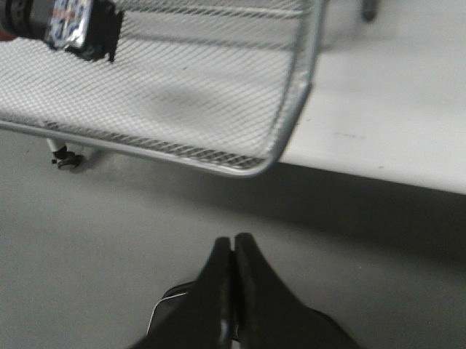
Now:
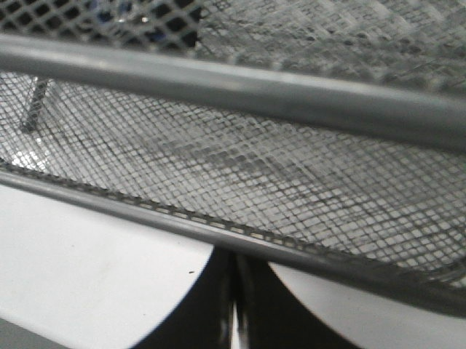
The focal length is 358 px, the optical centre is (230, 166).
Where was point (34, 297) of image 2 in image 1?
[90, 105]
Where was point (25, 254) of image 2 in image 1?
[81, 81]
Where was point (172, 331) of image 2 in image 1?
on the gripper
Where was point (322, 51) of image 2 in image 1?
out of view
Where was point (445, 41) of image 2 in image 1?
out of view
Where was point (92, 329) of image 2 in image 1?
[130, 117]
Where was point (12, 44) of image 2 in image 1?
out of view
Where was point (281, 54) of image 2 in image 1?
out of view
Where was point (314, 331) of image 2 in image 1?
on the gripper
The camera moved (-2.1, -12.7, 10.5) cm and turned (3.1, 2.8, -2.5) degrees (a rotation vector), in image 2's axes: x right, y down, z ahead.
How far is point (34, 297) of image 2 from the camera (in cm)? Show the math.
Match in image 1: (90, 105)
Lens distortion: small
With the camera's turn undone = (90, 105) rotated by (-3.1, -2.8, 2.5) degrees = (73, 117)
Shift in y = 117 - 297 = -180 px
Pixels from centre = 117 - 166 = -49 px
Depth = (focal length * move down - pixels from centre * move ahead) / shift = (358 * (-12.7) - (-49) * 10.5) / (-180) = (-4546.6 - (-514.5)) / (-180) = -4032.1 / (-180) = 22.4 cm
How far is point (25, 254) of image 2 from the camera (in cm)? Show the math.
Match in image 1: (81, 81)
Lens distortion: small
With the camera's turn undone = (81, 81) rotated by (-3.1, -2.8, 2.5) degrees = (65, 93)
Shift in y = 93 - 254 = -161 px
Pixels from centre = 93 - 166 = -73 px
Depth = (focal length * move down - pixels from centre * move ahead) / shift = (358 * (-12.7) - (-73) * 10.5) / (-161) = (-4546.6 - (-766.5)) / (-161) = -3780.1 / (-161) = 23.5 cm
